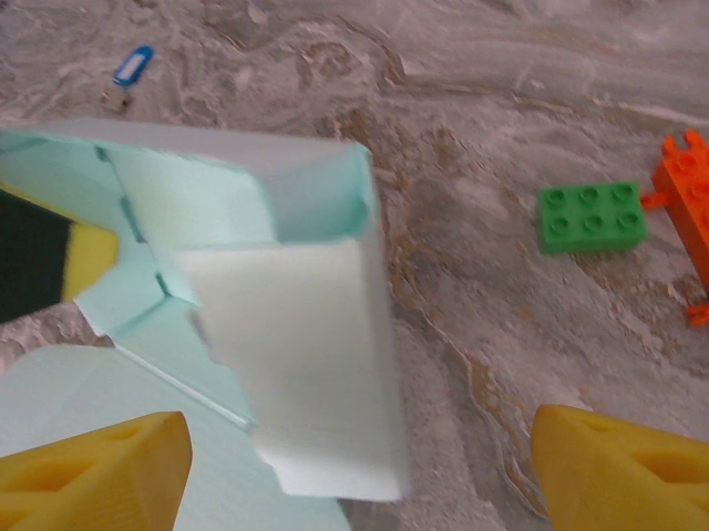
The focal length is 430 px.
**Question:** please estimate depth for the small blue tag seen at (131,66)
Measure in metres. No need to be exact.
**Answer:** 0.39 metres.

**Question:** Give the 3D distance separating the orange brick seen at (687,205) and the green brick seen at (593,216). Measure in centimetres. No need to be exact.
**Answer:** 4 centimetres.

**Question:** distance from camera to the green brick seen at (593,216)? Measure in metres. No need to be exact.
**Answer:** 0.22 metres.

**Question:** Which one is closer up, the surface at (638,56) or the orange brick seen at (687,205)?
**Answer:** The orange brick seen at (687,205).

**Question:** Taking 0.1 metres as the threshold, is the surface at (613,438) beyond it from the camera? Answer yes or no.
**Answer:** No.

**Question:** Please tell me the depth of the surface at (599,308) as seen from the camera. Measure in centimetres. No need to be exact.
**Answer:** 22 centimetres.

